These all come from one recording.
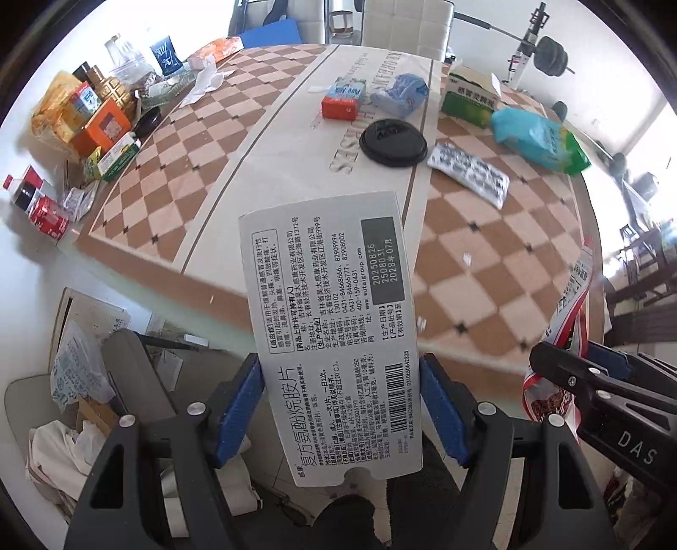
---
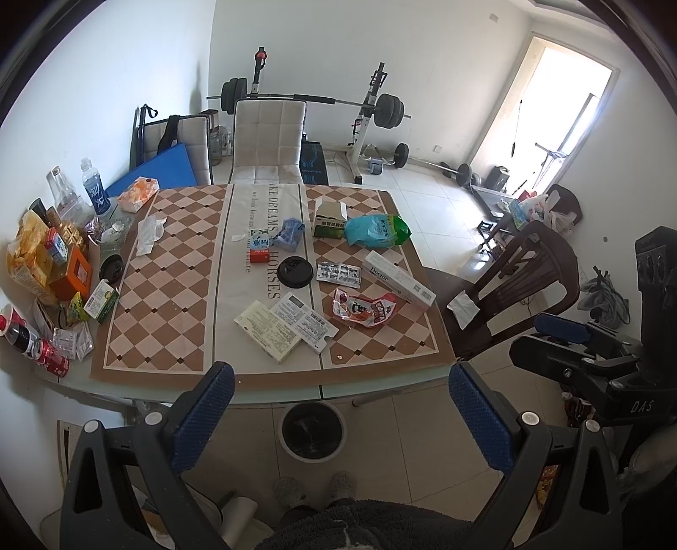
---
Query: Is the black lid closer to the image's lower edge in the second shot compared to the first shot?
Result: Yes.
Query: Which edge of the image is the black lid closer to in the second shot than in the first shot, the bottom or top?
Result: Bottom.
